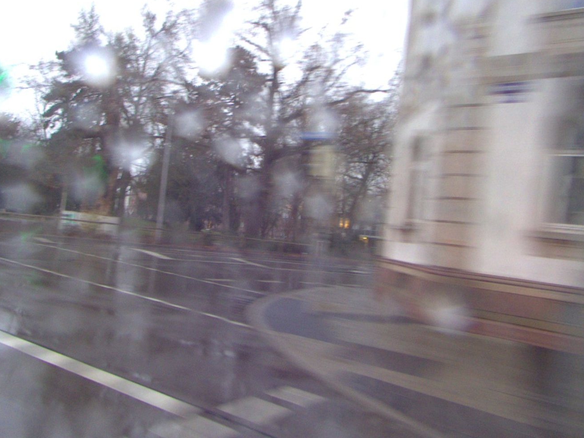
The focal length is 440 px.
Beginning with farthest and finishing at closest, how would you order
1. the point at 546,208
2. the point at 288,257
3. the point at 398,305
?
the point at 288,257
the point at 398,305
the point at 546,208

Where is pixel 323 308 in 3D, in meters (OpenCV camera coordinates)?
(0.67, 1.88, 9.73)

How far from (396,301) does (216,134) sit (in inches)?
832

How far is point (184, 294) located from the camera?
30.4 feet

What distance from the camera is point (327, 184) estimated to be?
877 centimetres

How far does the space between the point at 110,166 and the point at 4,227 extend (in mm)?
12670

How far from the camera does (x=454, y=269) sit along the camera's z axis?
8551 millimetres

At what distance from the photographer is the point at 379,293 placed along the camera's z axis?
1188 cm

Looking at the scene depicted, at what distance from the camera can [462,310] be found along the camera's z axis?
8.38m

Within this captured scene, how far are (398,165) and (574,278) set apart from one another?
5.07 metres

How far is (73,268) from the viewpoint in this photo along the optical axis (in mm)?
10507

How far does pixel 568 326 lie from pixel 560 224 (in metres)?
1.65

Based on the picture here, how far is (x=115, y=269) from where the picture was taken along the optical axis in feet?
38.1

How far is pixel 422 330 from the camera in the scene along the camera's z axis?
8.13 meters

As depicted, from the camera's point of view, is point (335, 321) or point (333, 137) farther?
point (333, 137)

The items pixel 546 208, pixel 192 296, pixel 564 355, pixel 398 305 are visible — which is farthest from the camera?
pixel 398 305

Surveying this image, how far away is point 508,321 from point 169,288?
267 inches

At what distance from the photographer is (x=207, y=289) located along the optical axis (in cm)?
1047

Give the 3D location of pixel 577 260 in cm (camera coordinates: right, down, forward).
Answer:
(466, 67, 783)

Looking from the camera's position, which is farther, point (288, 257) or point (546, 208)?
point (288, 257)

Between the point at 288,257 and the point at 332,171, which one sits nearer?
the point at 332,171

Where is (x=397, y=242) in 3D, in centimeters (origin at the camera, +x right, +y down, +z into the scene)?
(259, 58, 1136)

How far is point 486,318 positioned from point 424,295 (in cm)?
114
